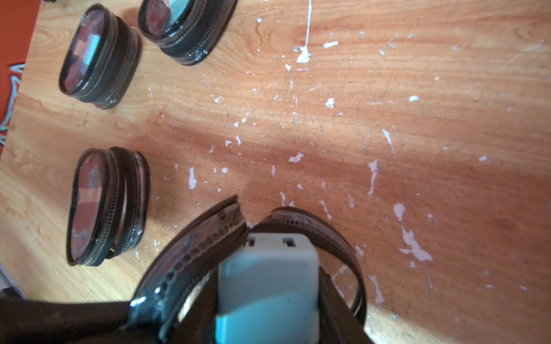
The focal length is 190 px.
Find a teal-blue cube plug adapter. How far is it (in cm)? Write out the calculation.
Pixel: (268, 268)
Edge pixels: (217, 288), (318, 288)
Size in pixels = 318 - 217 = 101 px
Real size: about 3.9 cm
Depth = focal length * real size / size in pixels = 190 * 3.9 / 101 = 7.3 cm
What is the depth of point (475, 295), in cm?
10.1
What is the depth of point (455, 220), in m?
0.108
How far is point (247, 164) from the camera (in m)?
0.162
